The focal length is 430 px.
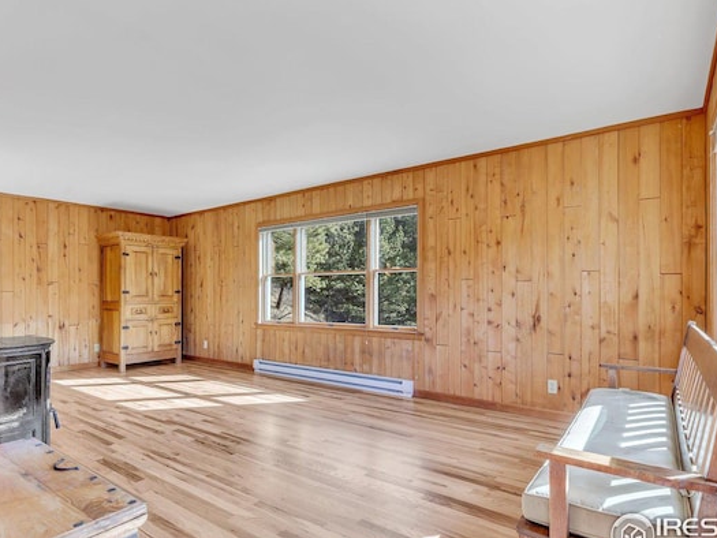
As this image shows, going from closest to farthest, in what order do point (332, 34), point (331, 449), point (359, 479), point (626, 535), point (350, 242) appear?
point (626, 535), point (332, 34), point (359, 479), point (331, 449), point (350, 242)

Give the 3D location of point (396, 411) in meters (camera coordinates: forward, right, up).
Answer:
(3.98, 0.35, -1.31)

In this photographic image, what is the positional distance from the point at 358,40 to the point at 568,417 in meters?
3.27

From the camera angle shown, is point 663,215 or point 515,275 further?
point 515,275

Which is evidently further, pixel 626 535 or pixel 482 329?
pixel 482 329

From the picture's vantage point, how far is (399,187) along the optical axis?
4.69 metres

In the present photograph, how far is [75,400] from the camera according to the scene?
166 inches

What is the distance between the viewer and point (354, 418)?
3762mm

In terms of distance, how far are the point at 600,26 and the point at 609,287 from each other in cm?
205

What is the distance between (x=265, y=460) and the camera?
9.20 ft

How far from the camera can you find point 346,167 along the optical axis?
14.8 ft

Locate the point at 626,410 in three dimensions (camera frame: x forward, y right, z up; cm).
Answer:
(237, 143, -76)

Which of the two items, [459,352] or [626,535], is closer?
[626,535]

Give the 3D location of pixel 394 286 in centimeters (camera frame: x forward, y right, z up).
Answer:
(479, 38, -19)

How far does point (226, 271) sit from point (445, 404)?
150 inches

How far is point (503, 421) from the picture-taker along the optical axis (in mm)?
3669

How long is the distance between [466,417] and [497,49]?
9.36ft

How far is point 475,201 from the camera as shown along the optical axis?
418 centimetres

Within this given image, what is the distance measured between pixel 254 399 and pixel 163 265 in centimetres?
313

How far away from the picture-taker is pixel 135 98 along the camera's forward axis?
2816 mm

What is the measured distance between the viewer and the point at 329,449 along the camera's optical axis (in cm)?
302

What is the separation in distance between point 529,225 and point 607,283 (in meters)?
0.77

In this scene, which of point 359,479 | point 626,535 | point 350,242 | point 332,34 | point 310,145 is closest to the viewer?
point 626,535
